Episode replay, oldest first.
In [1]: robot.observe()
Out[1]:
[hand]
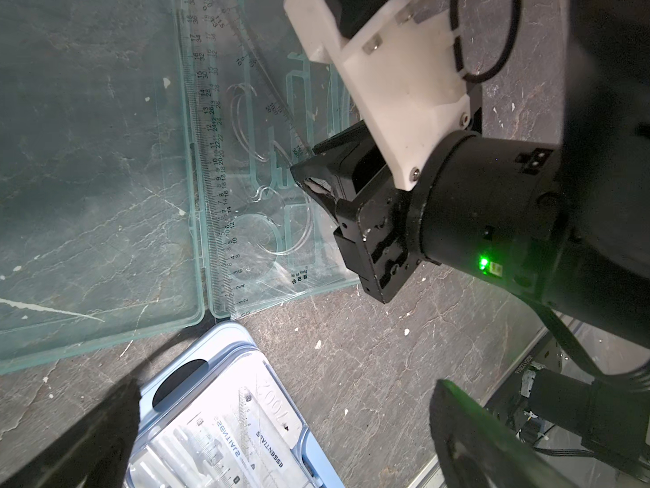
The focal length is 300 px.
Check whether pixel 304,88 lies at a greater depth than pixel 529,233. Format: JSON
{"result": true}
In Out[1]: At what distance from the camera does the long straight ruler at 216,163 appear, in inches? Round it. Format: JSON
{"result_in": 8}
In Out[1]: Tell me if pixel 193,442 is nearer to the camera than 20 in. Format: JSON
{"result": true}
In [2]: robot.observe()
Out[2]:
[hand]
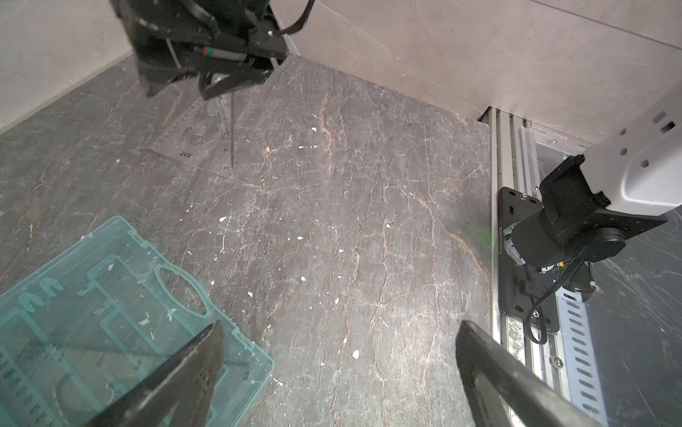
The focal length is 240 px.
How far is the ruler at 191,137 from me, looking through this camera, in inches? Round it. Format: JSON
{"result_in": 15}
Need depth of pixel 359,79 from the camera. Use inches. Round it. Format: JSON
{"result_in": 20}
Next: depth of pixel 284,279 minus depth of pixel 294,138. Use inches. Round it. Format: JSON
{"result_in": -5}
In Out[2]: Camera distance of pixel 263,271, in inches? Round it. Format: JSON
{"result_in": 11}
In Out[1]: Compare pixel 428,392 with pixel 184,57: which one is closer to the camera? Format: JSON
{"result": "pixel 184,57"}
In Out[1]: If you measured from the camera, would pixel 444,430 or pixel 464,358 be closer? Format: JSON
{"result": "pixel 444,430"}
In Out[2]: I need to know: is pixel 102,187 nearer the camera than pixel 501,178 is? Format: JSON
{"result": true}
